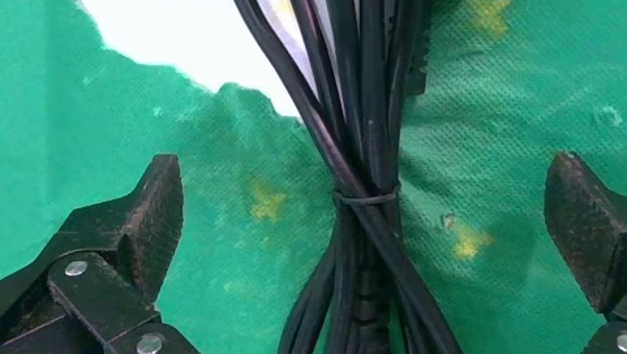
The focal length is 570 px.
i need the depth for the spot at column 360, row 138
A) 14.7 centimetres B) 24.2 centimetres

A) 14.7 centimetres

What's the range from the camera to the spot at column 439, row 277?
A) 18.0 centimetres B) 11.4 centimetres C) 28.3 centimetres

A) 18.0 centimetres

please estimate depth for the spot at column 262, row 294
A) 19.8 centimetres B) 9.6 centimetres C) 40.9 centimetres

A) 19.8 centimetres

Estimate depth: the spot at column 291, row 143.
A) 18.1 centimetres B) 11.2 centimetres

A) 18.1 centimetres

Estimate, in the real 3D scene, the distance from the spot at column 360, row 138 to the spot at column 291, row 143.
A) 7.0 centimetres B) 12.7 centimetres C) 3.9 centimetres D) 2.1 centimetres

C) 3.9 centimetres

